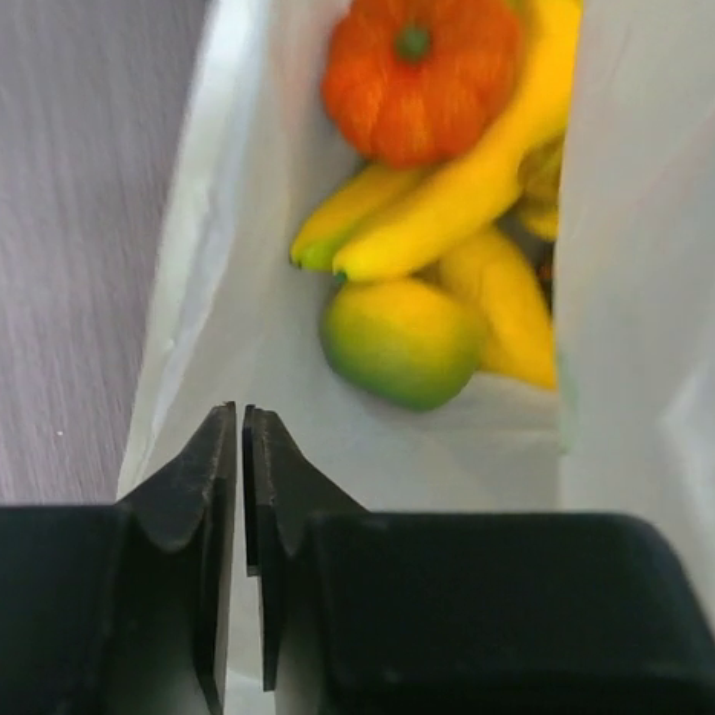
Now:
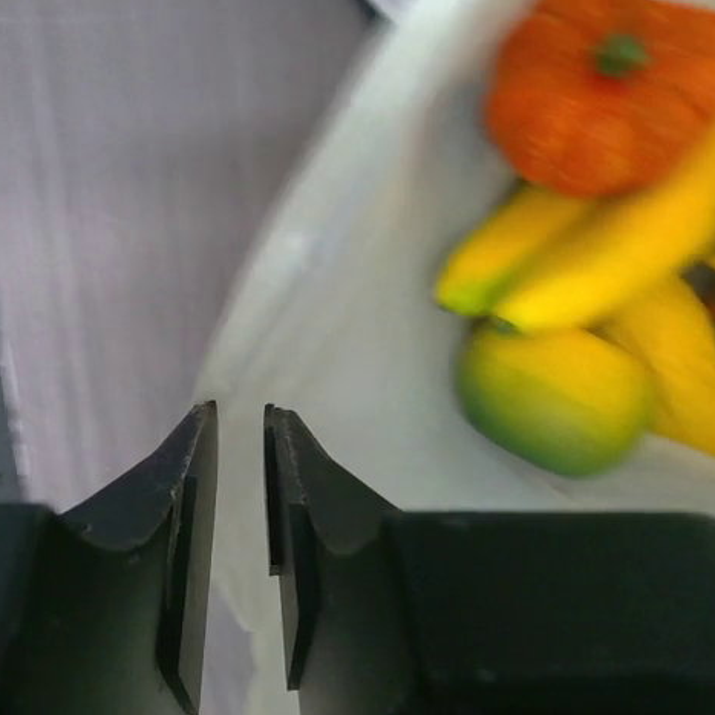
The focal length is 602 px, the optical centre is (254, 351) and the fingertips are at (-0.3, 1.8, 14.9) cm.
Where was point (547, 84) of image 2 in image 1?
[362, 71]
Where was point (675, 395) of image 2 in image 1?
[498, 334]
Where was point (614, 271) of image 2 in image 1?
[432, 224]
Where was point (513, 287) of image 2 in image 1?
[347, 242]
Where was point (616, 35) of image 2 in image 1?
[409, 26]
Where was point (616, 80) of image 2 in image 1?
[414, 65]
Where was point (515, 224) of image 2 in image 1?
[356, 191]
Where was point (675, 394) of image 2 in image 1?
[498, 332]
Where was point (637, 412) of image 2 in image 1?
[468, 349]
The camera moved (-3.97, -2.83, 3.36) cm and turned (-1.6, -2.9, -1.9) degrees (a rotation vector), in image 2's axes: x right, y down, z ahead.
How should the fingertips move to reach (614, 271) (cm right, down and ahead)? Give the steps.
Match in image 1: (432, 224)
Lens distortion: small
With the camera's turn undone = (432, 224) rotated by (1.6, 2.9, 1.9) degrees = (471, 211)
Parallax in x = 471 - 614 = -143 px
Pixels from centre = 471 - 254 = 217 px
Depth = (focal length * move right - pixels from centre * move ahead) / parallax = (602 * (-3.97) - 217 * 3.36) / (-143) = (-2389.94 - 729.12) / (-143) = -3119.06 / (-143) = 21.8 cm
Right of the camera: about 13.2 cm
Down from the camera: about -2.9 cm
Offset = (right, down, depth) - fingertips = (13.2, -2.9, 21.8) - (-0.3, 1.8, 14.9) = (13.5, -4.7, 6.9) cm
Between the fingers? no
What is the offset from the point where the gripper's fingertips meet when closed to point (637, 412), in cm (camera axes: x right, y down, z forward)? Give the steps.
Match in image 1: (468, 349)
Lens distortion: small
With the camera's turn undone = (468, 349) rotated by (1.6, 2.9, 1.9) degrees = (503, 340)
Parallax in x = 503 - 637 = -134 px
Pixels from centre = 503 - 254 = 249 px
Depth = (focal length * move right - pixels from centre * move ahead) / parallax = (602 * (-3.97) - 249 * 3.36) / (-134) = (-2389.94 - 836.64) / (-134) = -3226.58 / (-134) = 24.1 cm
Right of the camera: about 15.5 cm
Down from the camera: about 2.5 cm
Offset = (right, down, depth) - fingertips = (15.5, 2.5, 24.1) - (-0.3, 1.8, 14.9) = (15.8, 0.7, 9.2) cm
Between the fingers? no
